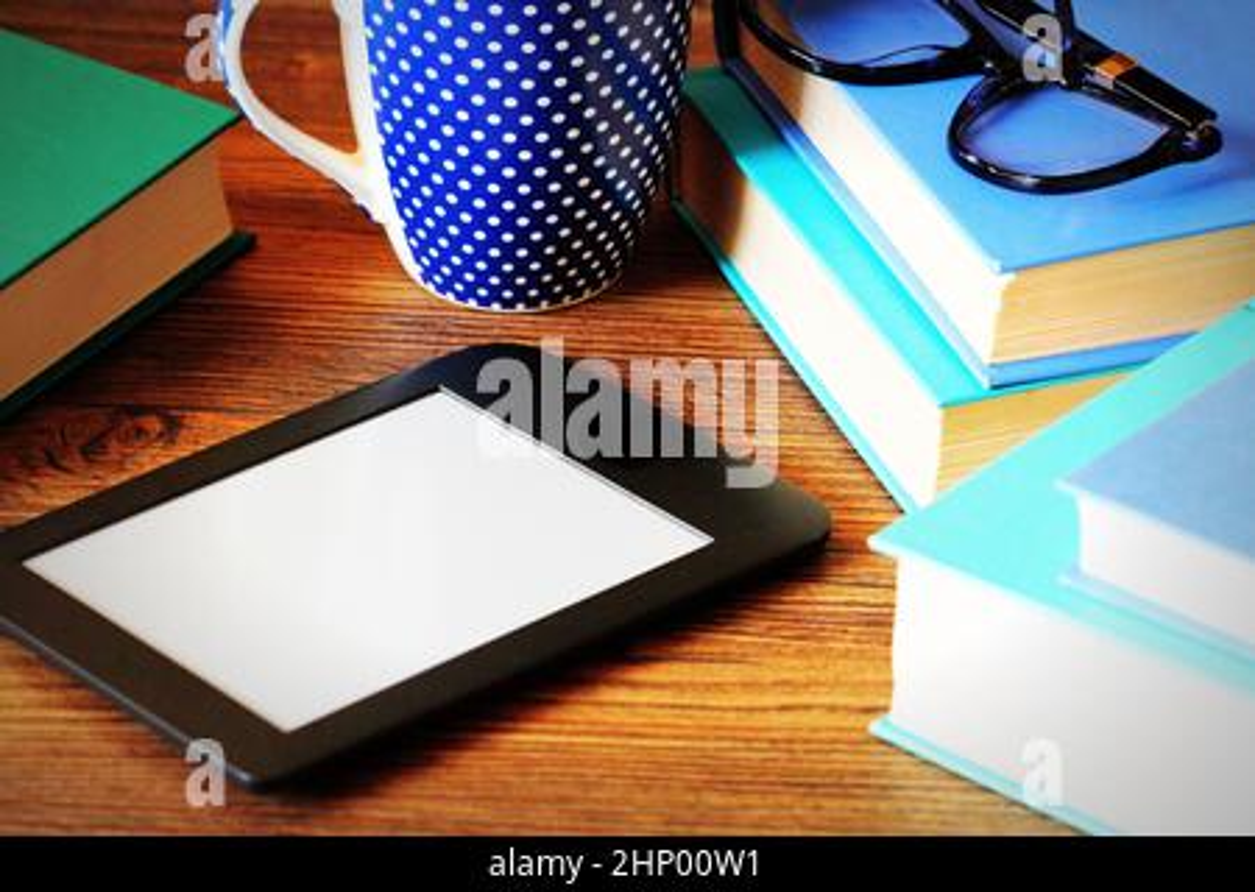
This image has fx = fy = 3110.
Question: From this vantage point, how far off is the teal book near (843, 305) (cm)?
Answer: 73.0

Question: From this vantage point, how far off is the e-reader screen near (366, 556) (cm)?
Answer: 68.4

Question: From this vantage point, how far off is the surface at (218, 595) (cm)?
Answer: 67.3

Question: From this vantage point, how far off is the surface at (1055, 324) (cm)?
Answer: 69.1

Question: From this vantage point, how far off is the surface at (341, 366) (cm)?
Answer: 76.4

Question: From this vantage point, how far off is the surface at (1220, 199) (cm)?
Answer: 69.8

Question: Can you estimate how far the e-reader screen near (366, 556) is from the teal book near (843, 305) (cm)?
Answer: 13.1

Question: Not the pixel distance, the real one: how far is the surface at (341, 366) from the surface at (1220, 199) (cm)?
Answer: 21.7

